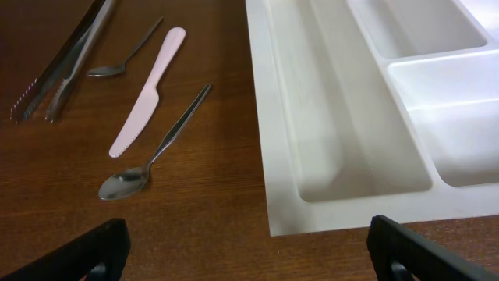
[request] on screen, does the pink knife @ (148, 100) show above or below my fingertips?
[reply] In the 2D image, the pink knife @ (148, 100) is above the fingertips.
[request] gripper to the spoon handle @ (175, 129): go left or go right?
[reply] For the spoon handle @ (175, 129), it's left.
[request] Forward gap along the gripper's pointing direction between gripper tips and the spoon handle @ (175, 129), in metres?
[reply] It's 0.14 metres.
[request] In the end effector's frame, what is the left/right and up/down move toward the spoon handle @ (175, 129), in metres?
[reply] It's 0.07 metres left and 0.02 metres down.
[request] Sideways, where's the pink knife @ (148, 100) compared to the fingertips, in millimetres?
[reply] Maybe 103 millimetres left.
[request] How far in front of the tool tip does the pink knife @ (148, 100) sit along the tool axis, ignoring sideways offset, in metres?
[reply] Still 0.18 metres.
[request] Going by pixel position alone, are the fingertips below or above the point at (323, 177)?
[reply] The fingertips appear below the point at (323, 177) in the picture.
